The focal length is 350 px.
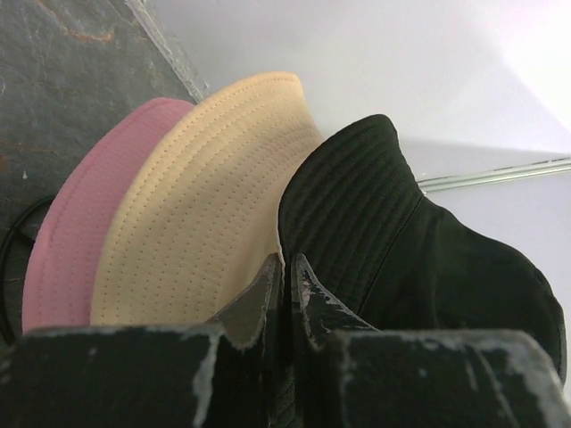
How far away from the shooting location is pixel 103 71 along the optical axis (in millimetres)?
348

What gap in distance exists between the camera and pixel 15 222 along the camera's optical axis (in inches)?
9.14

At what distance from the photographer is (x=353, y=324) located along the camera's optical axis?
7.7 centimetres

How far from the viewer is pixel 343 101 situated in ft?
2.060

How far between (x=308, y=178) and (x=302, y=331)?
11.2 centimetres

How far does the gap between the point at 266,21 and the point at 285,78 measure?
0.301 m

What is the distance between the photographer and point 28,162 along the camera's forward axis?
0.816ft

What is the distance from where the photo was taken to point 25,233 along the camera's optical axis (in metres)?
0.239

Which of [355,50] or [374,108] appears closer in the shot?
[355,50]

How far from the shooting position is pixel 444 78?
1.947ft

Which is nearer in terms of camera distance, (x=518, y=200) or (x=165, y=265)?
(x=165, y=265)

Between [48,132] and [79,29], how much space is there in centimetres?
12.0

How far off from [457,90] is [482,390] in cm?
70.5

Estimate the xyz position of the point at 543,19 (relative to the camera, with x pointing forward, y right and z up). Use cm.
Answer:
(49.5, 36.3, 27.9)

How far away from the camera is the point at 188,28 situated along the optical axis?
457mm

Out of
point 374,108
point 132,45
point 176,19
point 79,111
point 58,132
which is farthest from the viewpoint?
point 374,108

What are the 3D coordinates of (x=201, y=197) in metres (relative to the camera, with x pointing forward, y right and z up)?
(0.171, -0.044, 0.008)

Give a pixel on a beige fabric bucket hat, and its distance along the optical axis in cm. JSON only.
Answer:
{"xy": [206, 196], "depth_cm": 17.2}
